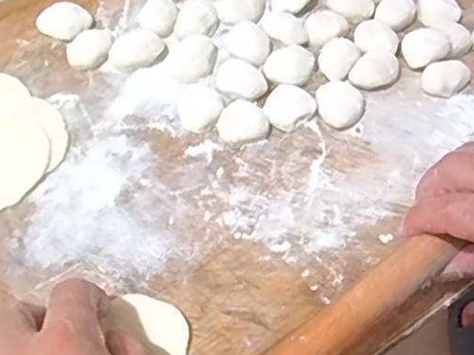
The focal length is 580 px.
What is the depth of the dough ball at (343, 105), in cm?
41.6
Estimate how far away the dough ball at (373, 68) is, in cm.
43.2
